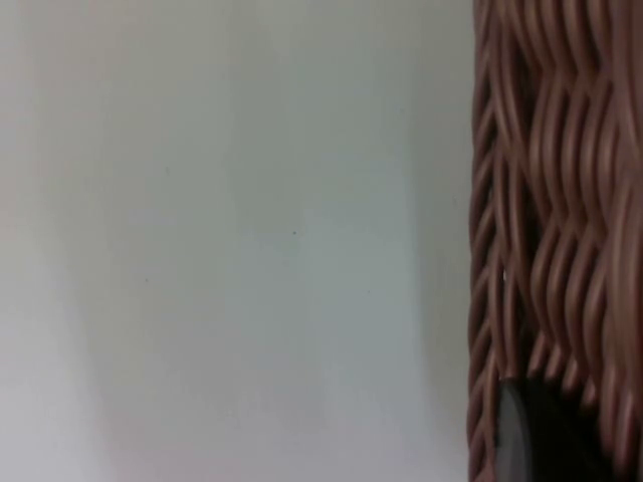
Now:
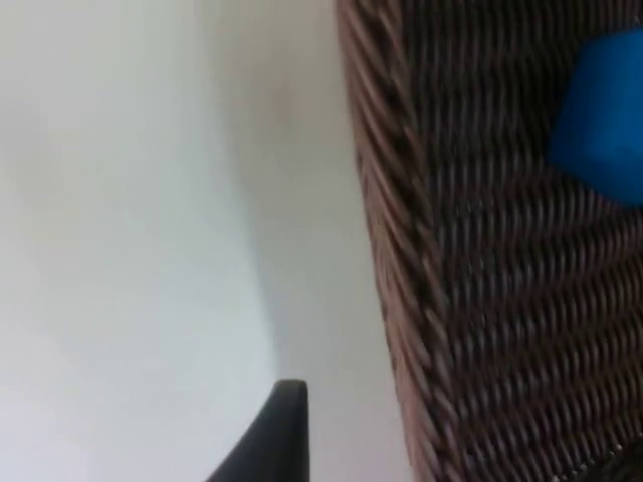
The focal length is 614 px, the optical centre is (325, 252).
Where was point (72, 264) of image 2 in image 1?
out of view
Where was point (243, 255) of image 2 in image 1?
out of view
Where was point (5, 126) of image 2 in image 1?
out of view
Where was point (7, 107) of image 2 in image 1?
out of view
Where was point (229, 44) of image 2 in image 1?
out of view
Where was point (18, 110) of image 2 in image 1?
out of view
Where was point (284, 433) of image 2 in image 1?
on the gripper
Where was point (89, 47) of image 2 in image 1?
out of view
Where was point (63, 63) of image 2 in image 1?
out of view
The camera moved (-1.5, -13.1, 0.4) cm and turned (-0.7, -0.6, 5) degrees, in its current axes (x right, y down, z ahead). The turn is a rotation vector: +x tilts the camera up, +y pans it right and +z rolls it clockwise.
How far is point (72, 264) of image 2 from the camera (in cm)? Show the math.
Match in image 1: out of view, so can't triangulate
Depth by eye ≈ 20.4 cm
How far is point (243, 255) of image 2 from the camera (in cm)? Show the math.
Match in image 1: out of view, so can't triangulate
Depth by eye ≈ 22.5 cm
